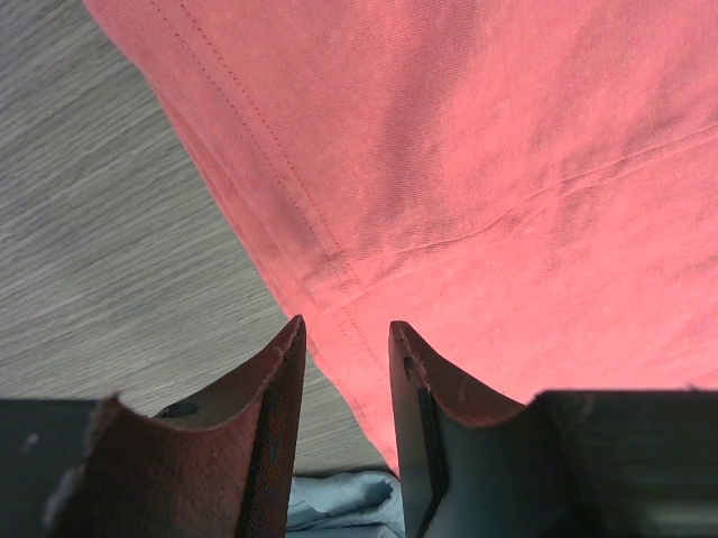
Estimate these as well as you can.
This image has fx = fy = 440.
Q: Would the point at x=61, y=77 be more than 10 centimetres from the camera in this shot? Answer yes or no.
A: yes
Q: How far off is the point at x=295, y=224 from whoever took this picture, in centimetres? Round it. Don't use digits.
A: seventeen centimetres
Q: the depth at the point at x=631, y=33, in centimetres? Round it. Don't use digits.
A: fourteen centimetres
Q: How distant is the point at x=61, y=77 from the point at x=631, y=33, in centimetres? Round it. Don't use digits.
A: eighteen centimetres
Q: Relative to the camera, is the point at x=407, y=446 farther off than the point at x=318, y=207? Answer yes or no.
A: no
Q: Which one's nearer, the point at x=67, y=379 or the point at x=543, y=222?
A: the point at x=543, y=222
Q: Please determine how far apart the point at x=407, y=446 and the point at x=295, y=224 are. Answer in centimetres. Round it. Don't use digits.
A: ten centimetres
